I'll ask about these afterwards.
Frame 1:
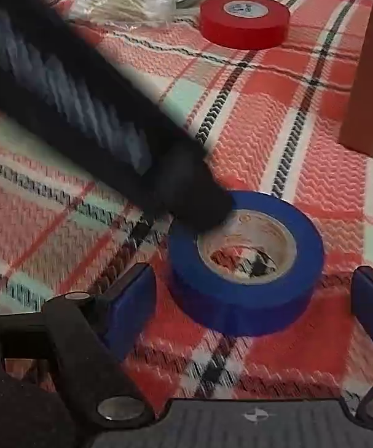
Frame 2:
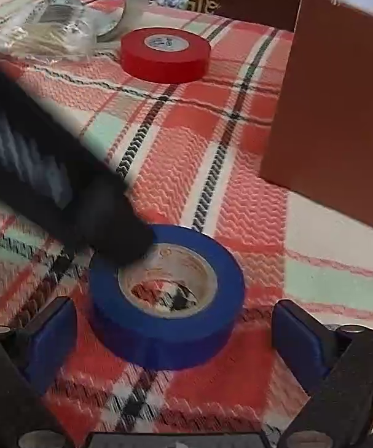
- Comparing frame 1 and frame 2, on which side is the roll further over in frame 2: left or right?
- Left
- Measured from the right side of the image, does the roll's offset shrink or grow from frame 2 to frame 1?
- Shrink
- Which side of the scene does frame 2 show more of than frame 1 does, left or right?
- Right
